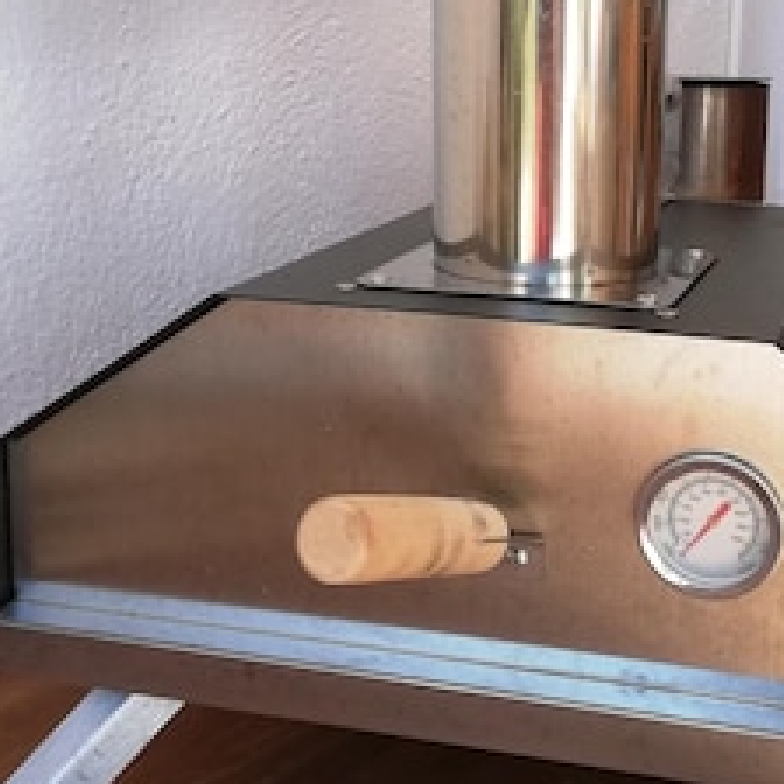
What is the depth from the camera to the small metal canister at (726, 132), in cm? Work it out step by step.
Opposite edges: (719, 76), (719, 202)
Real size across the line of sight: about 5.9 cm
Apparent size = 202 - 76 = 126 px
Focal length: about 1730 px
Depth = focal length * real size / apparent size = 1730 * 5.9 / 126 = 81.0 cm
